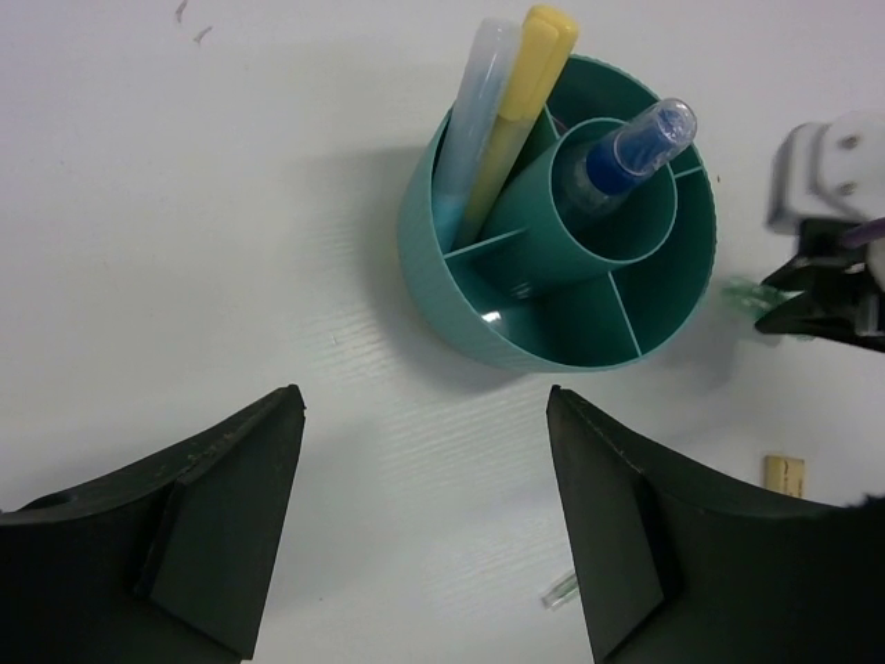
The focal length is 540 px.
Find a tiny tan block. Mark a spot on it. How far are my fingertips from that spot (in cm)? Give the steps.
Where the fingertips would meet: at (423, 400), depth ≈ 14.9 cm
Tiny tan block: at (784, 473), depth ≈ 37.0 cm
Forward = object depth - fingertip depth = 37.0 - 14.9 = 22.1 cm
Right of the fingertips ≈ 23.9 cm
Down from the fingertips ≈ 7.9 cm
Distance = sqrt(forward^2 + right^2 + down^2) = sqrt(22.1^2 + 23.9^2 + 7.9^2) = 33.5 cm
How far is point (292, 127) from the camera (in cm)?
30.6
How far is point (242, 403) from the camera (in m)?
0.285
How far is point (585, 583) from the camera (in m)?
0.114
